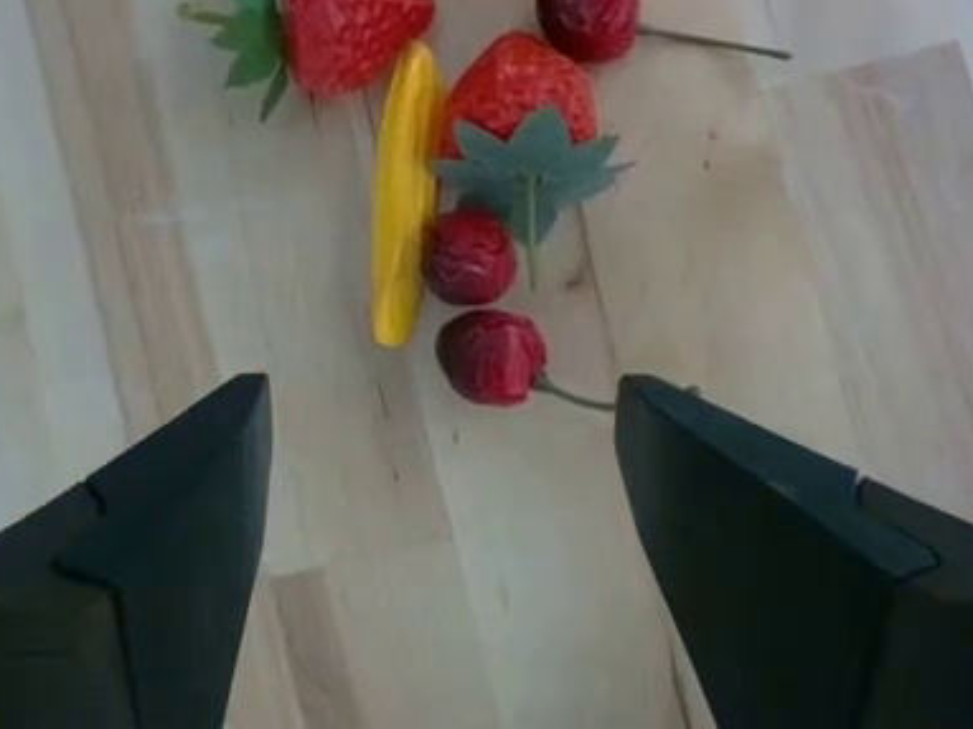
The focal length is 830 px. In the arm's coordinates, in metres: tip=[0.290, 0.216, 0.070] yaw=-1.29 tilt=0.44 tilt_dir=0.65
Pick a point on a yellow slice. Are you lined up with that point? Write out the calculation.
Yellow slice: at (410, 123)
Spot straight below the gripper: (491, 375)
Gap right in the picture ≈ -0.018 m
Gap up in the picture ≈ 0.053 m
Picture right, in the arm's axes = (cos(yaw), sin(yaw)) = (cos(-1.29), sin(-1.29)) = (0.277, -0.961)
Picture up, in the arm's axes = (-sin(yaw), cos(yaw)) = (0.961, 0.277)
Move = gap right × picture right + gap up × picture up = -0.018 × (0.277, -0.961) + 0.053 × (0.961, 0.277) = (0.046, 0.032) m
New position = tip + move = (0.290, 0.216) + (0.046, 0.032) = (0.336, 0.248) m
Length of the move = √(0.046² + 0.032²) = 0.056 m
Lined up (within 0.02 m)? 0.056 ≥ 0.02, so no
